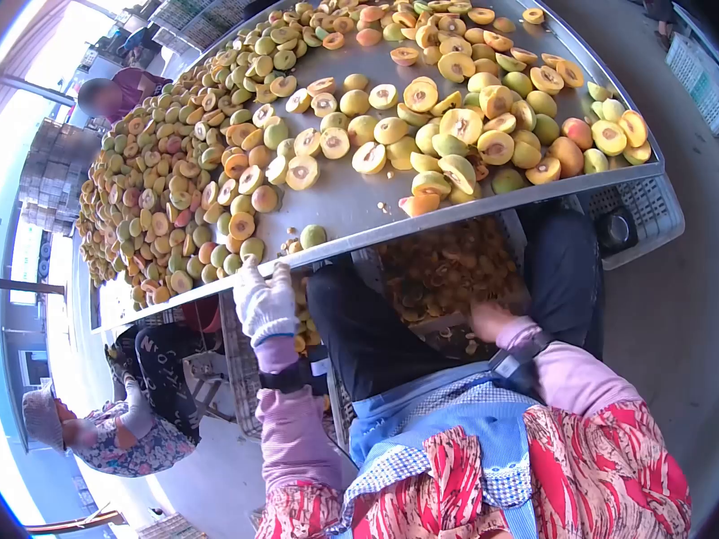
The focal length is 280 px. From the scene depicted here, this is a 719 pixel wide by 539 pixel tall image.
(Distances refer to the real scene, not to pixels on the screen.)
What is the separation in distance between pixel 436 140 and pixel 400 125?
8.7 centimetres

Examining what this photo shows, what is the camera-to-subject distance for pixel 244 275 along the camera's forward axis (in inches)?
15.22

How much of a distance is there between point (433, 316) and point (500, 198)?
33.7cm

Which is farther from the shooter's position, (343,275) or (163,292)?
(163,292)

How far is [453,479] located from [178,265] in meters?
0.725

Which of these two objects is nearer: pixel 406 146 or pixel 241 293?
pixel 241 293

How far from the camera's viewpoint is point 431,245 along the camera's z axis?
646mm

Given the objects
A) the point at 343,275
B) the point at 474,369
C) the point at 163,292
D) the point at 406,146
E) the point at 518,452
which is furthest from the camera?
the point at 163,292

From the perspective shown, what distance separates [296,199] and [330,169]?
9.1cm

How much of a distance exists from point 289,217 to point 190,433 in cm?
87.9

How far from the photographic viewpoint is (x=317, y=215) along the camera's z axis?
0.502m

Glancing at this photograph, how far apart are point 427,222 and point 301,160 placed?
0.901ft

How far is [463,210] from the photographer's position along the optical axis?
1.177ft

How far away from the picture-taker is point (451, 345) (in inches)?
29.15

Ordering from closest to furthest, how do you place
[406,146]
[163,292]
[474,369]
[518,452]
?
1. [518,452]
2. [474,369]
3. [406,146]
4. [163,292]

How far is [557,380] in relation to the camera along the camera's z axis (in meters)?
0.266

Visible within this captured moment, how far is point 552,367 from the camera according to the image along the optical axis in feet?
0.917

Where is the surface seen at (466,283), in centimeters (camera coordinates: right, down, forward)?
(23.8, 3.1, 58.5)

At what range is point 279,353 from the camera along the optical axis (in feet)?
1.048

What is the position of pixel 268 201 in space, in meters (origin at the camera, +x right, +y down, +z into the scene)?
(-0.185, -0.139, 0.527)

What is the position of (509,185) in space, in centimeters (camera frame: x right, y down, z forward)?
(22.4, -12.8, 35.6)

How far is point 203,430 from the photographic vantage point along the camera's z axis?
1.128m
